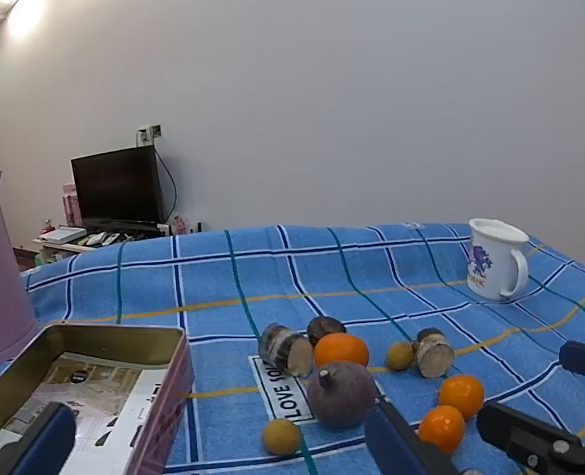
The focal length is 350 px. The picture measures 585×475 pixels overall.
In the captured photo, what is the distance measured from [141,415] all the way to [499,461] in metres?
0.285

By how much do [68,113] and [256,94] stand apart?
5.061 feet

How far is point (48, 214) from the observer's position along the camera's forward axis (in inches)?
97.99

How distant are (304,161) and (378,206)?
380 mm

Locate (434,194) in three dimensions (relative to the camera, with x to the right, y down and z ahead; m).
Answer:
(0.590, -0.197, 1.355)

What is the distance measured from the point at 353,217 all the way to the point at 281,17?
3.193 feet

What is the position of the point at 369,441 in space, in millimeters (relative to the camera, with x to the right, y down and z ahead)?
(29, 66, 102)

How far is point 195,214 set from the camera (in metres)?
1.851

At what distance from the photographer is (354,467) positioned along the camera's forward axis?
7.59 inches

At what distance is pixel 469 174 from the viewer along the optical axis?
50.05 inches

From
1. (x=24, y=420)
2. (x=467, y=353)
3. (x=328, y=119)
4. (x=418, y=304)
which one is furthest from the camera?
(x=328, y=119)

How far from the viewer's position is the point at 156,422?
0.596 feet

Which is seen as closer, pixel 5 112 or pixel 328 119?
pixel 328 119

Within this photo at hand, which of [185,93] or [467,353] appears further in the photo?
[185,93]

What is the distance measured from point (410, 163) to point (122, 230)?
1601mm

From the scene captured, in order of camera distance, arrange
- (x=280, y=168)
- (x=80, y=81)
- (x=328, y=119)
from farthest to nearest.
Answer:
(x=80, y=81), (x=280, y=168), (x=328, y=119)

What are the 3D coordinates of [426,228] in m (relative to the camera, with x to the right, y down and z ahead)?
(0.229, -0.022, 0.567)

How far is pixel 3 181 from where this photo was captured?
2740 millimetres

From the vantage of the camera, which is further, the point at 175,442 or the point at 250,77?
the point at 250,77

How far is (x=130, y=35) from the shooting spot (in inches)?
66.66

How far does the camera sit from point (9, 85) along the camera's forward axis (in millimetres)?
2309

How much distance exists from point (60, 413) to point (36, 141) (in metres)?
3.180

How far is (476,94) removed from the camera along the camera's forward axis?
117.0cm
